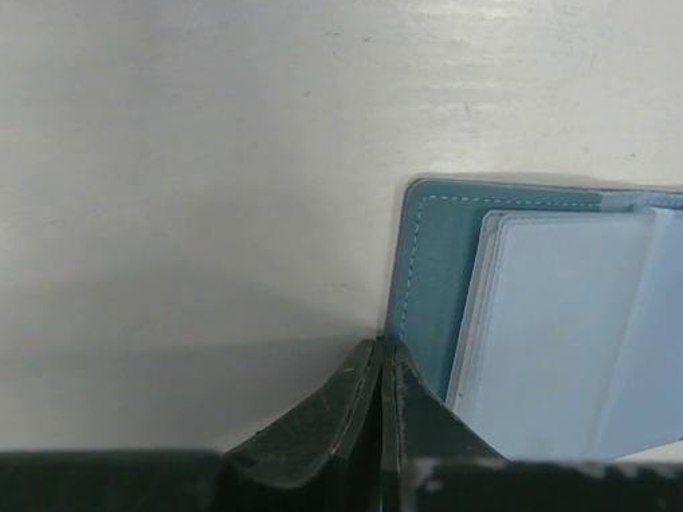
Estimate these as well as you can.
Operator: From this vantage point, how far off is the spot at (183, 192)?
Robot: Looking through the camera, the spot at (183, 192) is about 122 mm away.
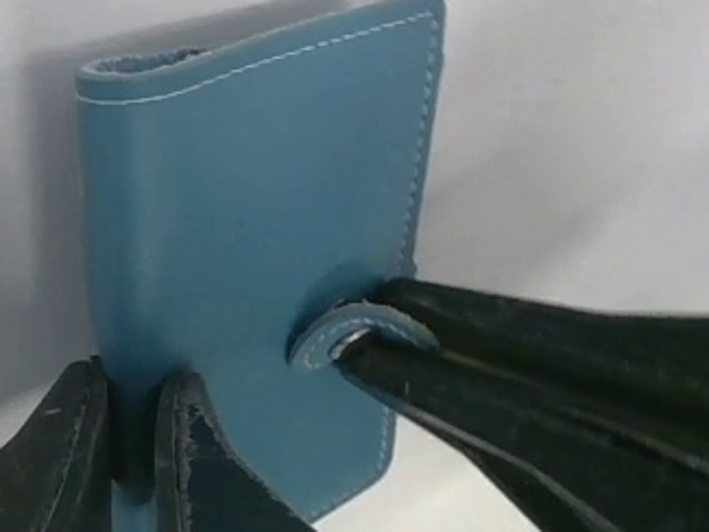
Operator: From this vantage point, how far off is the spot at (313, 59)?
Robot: Looking through the camera, the spot at (313, 59) is about 143 mm away.
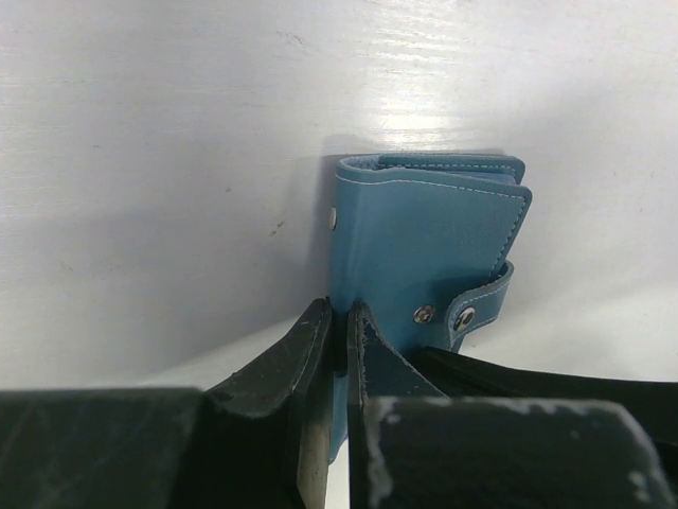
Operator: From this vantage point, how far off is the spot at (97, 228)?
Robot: Looking through the camera, the spot at (97, 228) is about 115 mm away.
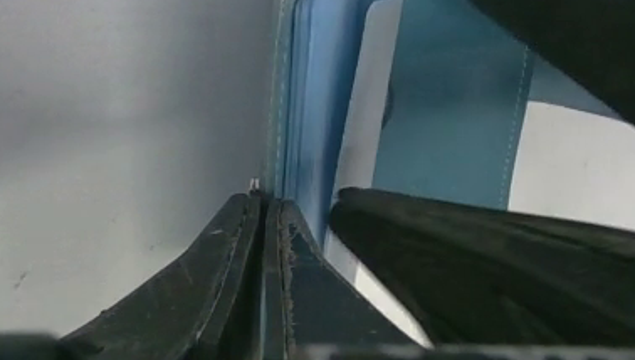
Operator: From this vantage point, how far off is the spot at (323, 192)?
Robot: Looking through the camera, the spot at (323, 192) is about 160 mm away.
